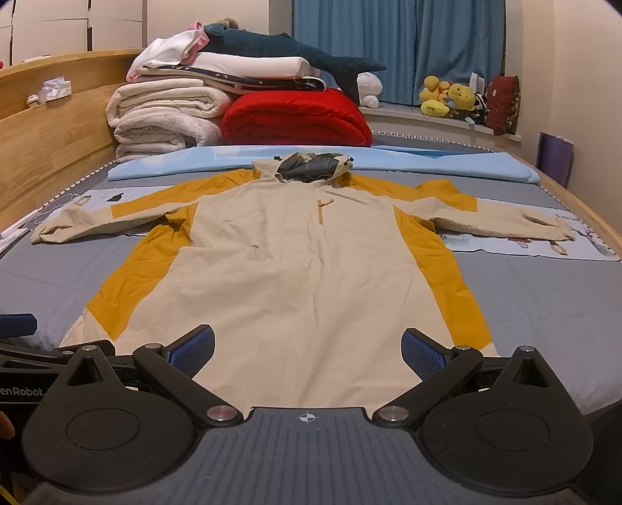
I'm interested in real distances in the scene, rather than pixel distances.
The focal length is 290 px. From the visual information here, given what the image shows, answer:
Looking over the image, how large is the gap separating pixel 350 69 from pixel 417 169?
51.7 cm

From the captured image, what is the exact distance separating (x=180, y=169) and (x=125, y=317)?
0.742m

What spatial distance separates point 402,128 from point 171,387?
1.615 meters

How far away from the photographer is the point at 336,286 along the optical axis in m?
0.409

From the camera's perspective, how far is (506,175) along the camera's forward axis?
3.023ft

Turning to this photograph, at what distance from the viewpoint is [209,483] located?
0.036m

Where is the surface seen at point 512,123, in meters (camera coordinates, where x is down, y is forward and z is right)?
(-0.779, 1.202, 1.151)

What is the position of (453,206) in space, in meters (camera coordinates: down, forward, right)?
(-0.144, 0.680, 0.378)

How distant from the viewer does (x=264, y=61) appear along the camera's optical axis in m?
0.960

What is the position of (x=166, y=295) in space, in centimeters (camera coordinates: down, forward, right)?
(5.0, 39.6, -21.1)

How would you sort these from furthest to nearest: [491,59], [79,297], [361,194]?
[491,59]
[361,194]
[79,297]

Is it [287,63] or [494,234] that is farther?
[287,63]

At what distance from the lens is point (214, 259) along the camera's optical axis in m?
0.470

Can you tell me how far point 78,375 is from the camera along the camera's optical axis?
0.207 ft

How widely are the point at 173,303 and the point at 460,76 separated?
236.0cm

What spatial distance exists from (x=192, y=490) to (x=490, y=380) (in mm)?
87

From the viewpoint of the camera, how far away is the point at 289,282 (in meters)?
0.419

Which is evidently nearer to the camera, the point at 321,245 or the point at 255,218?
the point at 321,245

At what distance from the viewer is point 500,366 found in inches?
2.93

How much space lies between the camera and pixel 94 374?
70mm

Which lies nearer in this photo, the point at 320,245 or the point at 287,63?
the point at 320,245

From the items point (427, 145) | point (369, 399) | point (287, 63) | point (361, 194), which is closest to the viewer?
point (369, 399)

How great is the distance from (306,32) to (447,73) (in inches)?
43.38
